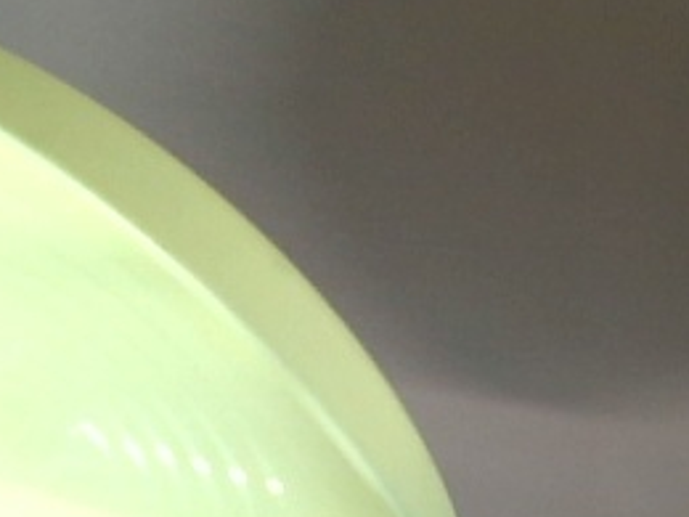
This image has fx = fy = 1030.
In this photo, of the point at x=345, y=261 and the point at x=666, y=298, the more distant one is the point at x=345, y=261.
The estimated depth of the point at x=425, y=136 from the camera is 325 millimeters.
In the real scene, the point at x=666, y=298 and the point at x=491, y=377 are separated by 80 millimeters, point to point.
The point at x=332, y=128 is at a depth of 342 millimeters.
